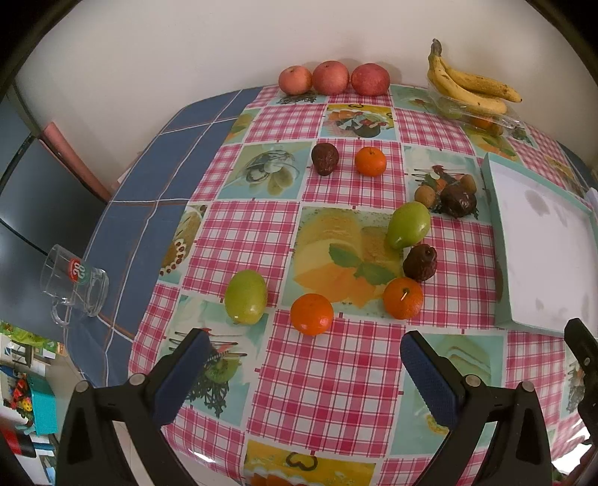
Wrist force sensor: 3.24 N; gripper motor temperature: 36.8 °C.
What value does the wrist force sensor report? The wrist force sensor reports 3.24 N.
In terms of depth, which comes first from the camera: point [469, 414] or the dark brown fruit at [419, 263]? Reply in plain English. In the depth comparison of point [469, 414] and the dark brown fruit at [419, 263], the closer one is point [469, 414].
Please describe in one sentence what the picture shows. The picture shows a table covered with a patterned cloth on which various fruits, a white tray with a pale green rim and a transparent mug are placed, with dark gripper fingers visible at the lower edge.
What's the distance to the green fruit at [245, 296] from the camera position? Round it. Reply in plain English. From the lens, the green fruit at [245, 296] is about 0.19 m away.
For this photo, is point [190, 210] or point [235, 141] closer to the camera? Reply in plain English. Looking at point [190, 210] and point [235, 141], the camera sits closer to point [190, 210].
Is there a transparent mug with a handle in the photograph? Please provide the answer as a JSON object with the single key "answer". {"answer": "yes"}
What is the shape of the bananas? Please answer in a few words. Long and curved
